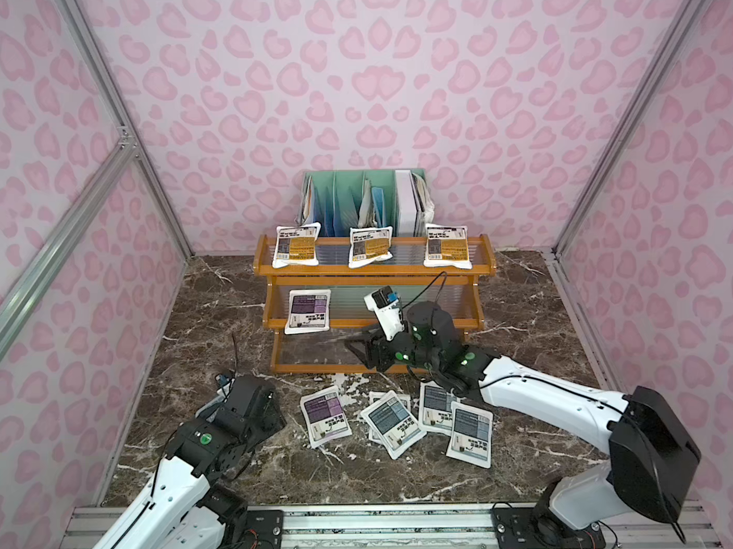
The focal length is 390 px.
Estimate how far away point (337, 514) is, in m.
0.780
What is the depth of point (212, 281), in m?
1.173
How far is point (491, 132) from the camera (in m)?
0.984
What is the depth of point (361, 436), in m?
0.871
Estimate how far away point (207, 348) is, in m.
1.022
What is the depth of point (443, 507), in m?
0.782
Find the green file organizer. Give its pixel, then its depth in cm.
(401, 200), 97.6 cm
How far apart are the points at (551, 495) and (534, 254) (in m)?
0.766
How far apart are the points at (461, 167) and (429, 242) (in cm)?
35.1
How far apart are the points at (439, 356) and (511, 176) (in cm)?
68.5
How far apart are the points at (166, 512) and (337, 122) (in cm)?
86.0
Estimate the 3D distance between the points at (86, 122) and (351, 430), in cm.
87.9
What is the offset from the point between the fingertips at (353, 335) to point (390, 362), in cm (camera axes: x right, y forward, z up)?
7.0, -6.4, -4.2
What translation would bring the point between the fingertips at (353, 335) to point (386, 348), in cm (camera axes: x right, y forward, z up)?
6.0, -8.5, -1.3
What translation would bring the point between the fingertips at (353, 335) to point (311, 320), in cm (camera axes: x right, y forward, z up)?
-9.4, 7.8, 2.2
